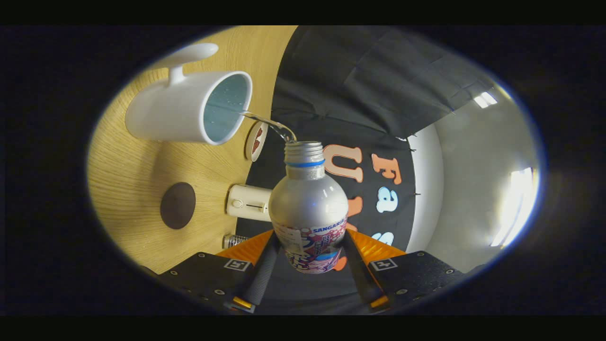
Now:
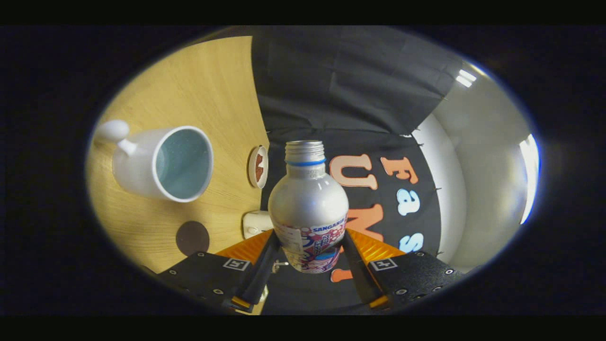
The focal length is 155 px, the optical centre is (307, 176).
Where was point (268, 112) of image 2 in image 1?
[278, 92]
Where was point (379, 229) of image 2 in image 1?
[355, 222]
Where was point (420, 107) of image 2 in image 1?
[424, 115]
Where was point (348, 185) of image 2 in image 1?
[335, 173]
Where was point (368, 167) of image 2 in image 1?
[358, 160]
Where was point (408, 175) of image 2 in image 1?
[393, 175]
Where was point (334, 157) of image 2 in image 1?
[328, 145]
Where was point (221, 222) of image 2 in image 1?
[210, 189]
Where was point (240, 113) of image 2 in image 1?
[256, 85]
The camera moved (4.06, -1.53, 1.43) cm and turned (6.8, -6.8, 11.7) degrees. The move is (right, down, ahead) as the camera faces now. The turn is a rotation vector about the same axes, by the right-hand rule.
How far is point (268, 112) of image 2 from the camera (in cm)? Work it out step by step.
In image 1: (278, 92)
Lens distortion: too large to triangulate
Depth ≈ 81.5 cm
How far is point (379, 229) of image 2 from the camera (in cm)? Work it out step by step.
In image 1: (355, 222)
Lens distortion: too large to triangulate
Depth ≈ 74.1 cm
